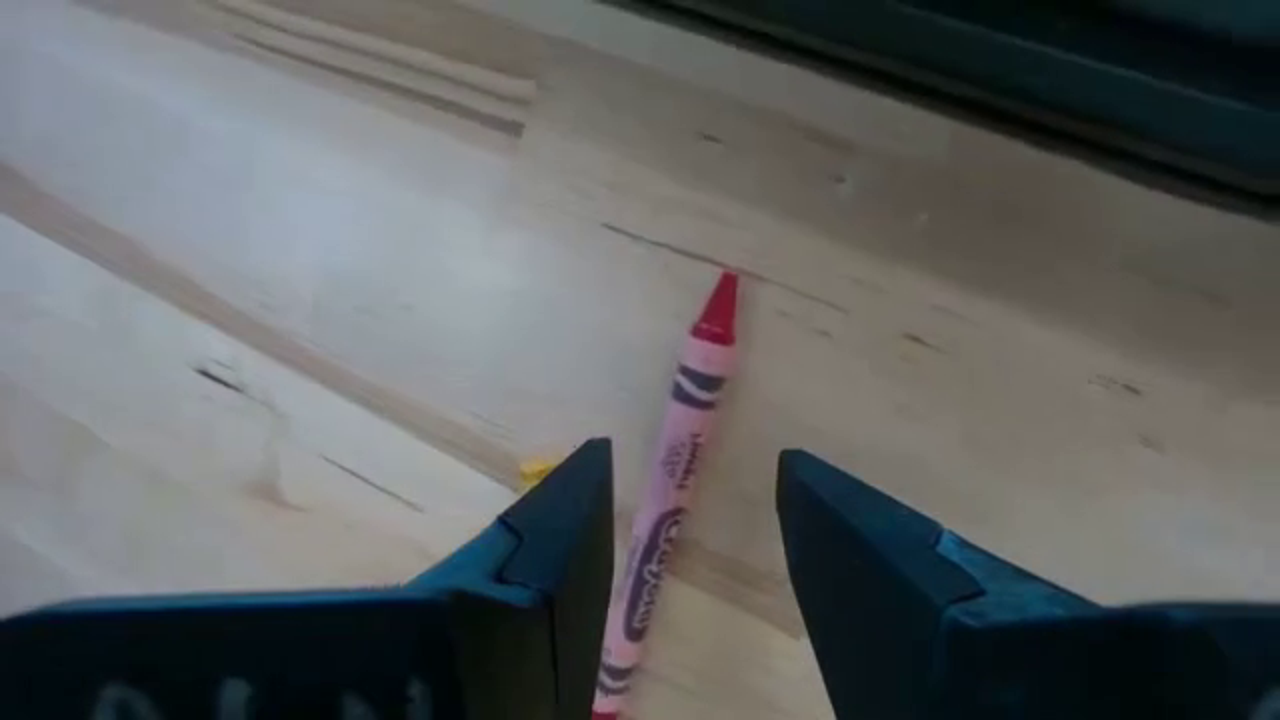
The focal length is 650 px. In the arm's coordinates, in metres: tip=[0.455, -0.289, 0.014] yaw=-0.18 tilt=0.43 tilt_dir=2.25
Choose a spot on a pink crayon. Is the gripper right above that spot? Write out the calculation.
Pink crayon: at (705, 371)
Going straight down, the gripper lands at: (734, 451)
Gap right in the image ≈ -0.005 m
Gap up in the image ≈ 0.016 m
Image right, in the arm's axes = (cos(yaw), sin(yaw)) = (cos(-0.18), sin(-0.18)) = (0.984, -0.179)
Image up, in the arm's axes = (-sin(yaw), cos(yaw)) = (0.179, 0.984)
Move = gap right * image right + gap up * image up = -0.005 * (0.984, -0.179) + 0.016 * (0.179, 0.984) = (-0.002, 0.017) m
Target = tip + move = (0.455, -0.289) + (-0.002, 0.017) = (0.453, -0.272) m
Length of the move = sqrt((-0.002)^2 + 0.017^2) = 0.017 m
Lined up (within 0.02 m)? 0.017 < 0.02, so yes
